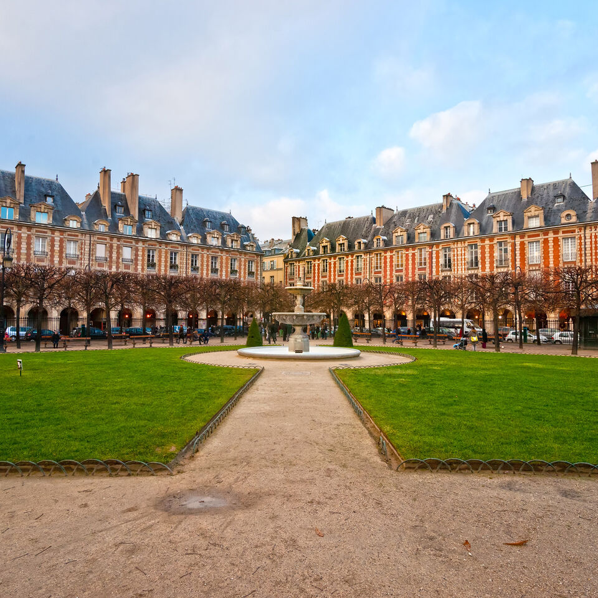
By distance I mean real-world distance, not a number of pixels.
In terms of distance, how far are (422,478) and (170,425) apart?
381 cm

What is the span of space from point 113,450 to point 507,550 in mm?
4483

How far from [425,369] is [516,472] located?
29.5ft

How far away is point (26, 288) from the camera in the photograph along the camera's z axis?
91.5ft

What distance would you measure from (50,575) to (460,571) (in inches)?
114

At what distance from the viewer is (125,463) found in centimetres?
501

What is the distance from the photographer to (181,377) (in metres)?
11.6

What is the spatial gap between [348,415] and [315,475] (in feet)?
9.73

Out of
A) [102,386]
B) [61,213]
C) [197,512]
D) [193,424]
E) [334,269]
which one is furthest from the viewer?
[334,269]

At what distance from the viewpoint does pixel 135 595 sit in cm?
282

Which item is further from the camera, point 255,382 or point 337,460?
point 255,382

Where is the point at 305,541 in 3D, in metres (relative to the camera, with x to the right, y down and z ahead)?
(0.05, 1.95, 3.48)

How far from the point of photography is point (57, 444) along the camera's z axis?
18.6 feet

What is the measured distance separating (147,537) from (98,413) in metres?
4.36

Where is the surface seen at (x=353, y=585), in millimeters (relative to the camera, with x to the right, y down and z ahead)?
(369, 1937, 2932)

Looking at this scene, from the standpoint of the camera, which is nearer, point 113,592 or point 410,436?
point 113,592

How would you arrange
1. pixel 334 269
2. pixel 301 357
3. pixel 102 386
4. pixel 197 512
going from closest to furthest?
pixel 197 512
pixel 102 386
pixel 301 357
pixel 334 269

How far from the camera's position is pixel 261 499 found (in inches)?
169

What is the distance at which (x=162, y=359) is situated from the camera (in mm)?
17094

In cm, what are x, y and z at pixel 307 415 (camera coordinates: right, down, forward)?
(15, 210, 784)

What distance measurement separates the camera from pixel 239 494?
14.5 feet

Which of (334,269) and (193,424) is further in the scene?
(334,269)

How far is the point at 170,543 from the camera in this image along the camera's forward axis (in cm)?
343
